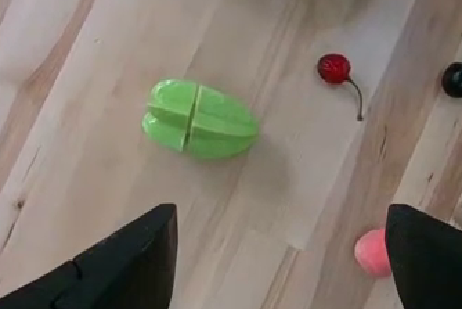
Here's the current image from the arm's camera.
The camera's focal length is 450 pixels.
how much do we translate the arm in the plane normal to the approach direction to target the red cherry at column 332, row 67
In centimeters, please. 4.8 centimetres to the right, 0.1 centimetres up
I need the approach-axis distance from the fingertips to the dark cherry at column 461, row 78. In centimeters, please. 21.7 centimetres
How far in front of the end effector tip, along its axis, is the red cherry at column 332, row 67? In centimeters, please. 22.6 centimetres
